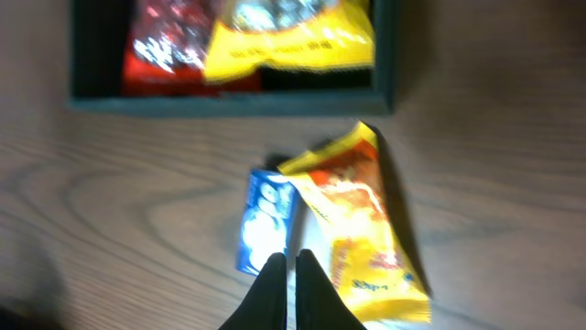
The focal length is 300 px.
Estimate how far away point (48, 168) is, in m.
0.33
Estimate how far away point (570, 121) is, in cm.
16.0
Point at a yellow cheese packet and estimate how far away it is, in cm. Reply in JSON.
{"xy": [334, 173], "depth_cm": 17.5}
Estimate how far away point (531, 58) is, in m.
0.17
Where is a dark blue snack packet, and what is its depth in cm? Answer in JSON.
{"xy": [273, 197], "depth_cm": 20.1}
